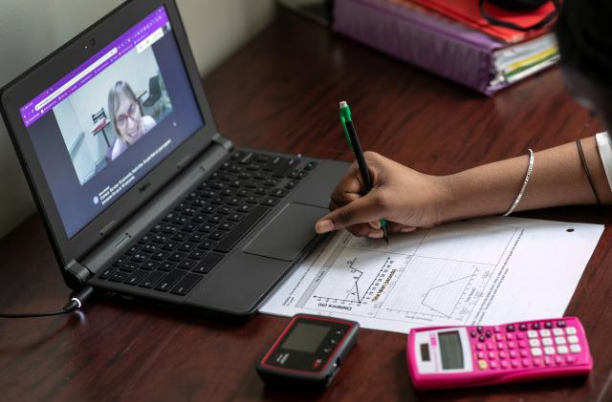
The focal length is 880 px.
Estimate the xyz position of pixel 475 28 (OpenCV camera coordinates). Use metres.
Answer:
(0.31, -0.31, 1.58)

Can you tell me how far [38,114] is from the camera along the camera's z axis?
1182 millimetres

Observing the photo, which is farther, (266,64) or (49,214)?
(266,64)

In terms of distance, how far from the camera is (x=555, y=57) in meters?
1.62

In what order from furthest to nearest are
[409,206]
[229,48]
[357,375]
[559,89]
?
[229,48] > [559,89] > [409,206] > [357,375]

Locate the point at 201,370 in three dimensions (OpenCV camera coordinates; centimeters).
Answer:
(-13, 21, 108)

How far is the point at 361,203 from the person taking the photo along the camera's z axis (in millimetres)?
1199

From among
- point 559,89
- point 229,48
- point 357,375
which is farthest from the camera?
point 229,48

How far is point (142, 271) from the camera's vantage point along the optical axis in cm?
123

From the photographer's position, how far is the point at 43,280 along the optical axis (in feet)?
4.25

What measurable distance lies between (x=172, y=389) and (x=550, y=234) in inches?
21.0

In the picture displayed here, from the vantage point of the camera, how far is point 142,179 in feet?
4.44

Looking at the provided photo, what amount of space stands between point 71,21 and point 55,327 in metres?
0.56

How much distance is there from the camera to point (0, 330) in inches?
47.6

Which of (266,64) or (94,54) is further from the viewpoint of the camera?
(266,64)

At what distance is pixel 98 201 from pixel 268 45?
72 cm

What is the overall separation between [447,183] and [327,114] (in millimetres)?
406

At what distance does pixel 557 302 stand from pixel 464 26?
0.70m

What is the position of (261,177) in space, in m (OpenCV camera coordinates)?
(-0.07, -0.04, 1.40)

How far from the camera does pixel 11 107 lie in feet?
3.75

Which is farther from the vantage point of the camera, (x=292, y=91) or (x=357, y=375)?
(x=292, y=91)

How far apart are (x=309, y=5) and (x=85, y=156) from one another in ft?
2.77

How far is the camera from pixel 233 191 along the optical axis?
138cm
